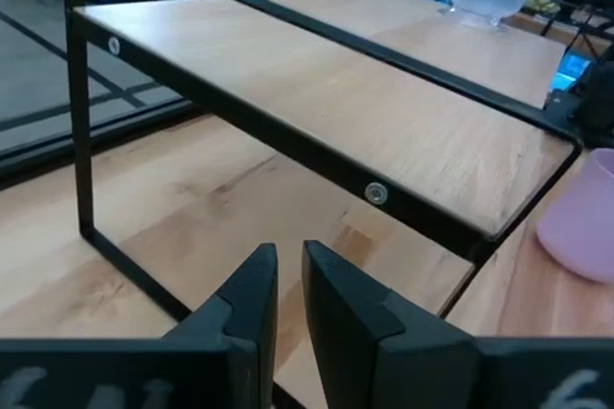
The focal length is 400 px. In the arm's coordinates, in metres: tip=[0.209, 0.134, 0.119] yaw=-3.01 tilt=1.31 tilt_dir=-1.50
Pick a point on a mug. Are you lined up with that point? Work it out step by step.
Mug: at (589, 228)
Going straight down, the gripper lands: below the picture
Gap right in the picture ≈ 0.298 m
Gap up in the picture ≈ 0.175 m
Picture right, in the arm's axes = (cos(yaw), sin(yaw)) = (cos(-3.01), sin(-3.01)) = (-0.991, -0.131)
Picture up, in the arm's axes = (-sin(yaw), cos(yaw)) = (0.131, -0.991)
Move = gap right × picture right + gap up × picture up = 0.298 × (-0.991, -0.131) + 0.175 × (0.131, -0.991) = (-0.272, -0.212) m
New position = tip + move = (0.209, 0.134) + (-0.272, -0.212) = (-0.063, -0.078) m
Length of the move = √((-0.272)² + (-0.212)²) = 0.345 m
Lined up (within 0.02 m)? 0.345 ≥ 0.02, so no
